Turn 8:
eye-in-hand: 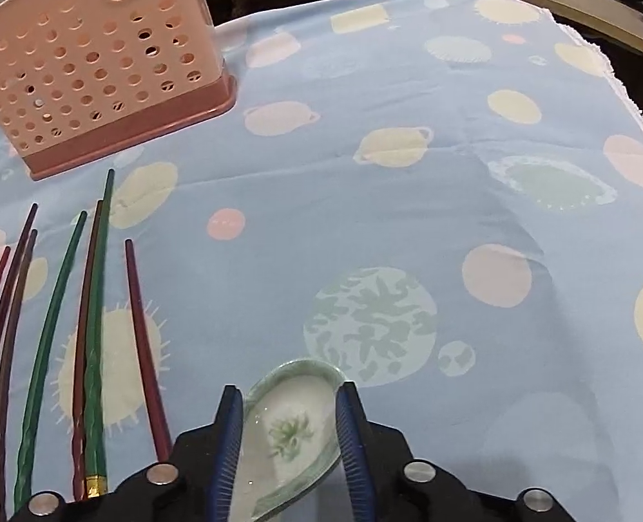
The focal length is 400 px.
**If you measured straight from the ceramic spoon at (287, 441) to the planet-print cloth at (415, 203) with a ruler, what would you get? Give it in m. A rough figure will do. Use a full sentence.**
The distance of the ceramic spoon at (287, 441) from the planet-print cloth at (415, 203) is about 0.12 meters.

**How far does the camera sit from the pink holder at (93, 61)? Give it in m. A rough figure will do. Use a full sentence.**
From where the picture was taken, the pink holder at (93, 61) is about 0.21 meters away.

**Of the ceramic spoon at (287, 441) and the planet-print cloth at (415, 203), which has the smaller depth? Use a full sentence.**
Looking at the ceramic spoon at (287, 441) and the planet-print cloth at (415, 203), what sits nearer the lens is the ceramic spoon.

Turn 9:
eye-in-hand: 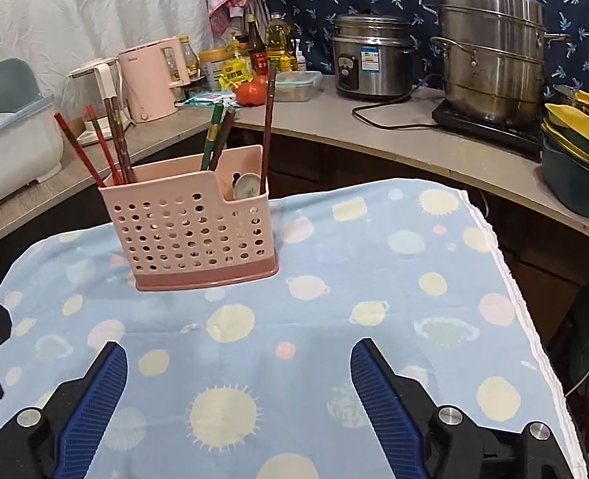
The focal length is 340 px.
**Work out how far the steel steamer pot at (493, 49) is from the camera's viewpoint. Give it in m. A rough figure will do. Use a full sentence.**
The camera sees the steel steamer pot at (493, 49) at a depth of 0.56 meters.

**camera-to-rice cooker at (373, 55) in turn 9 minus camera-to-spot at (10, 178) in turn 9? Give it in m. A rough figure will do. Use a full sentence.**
Along the depth axis, the rice cooker at (373, 55) in turn 9 lies beyond the spot at (10, 178) in turn 9 by 0.30 meters.

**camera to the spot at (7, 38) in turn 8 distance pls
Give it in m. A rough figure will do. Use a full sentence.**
The camera's distance to the spot at (7, 38) in turn 8 comes out to 0.17 meters.

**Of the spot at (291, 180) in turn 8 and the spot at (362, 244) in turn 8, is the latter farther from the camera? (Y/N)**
N.

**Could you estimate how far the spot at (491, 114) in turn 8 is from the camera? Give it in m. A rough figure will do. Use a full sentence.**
Relative to the camera, the spot at (491, 114) in turn 8 sits at a depth of 0.21 meters.

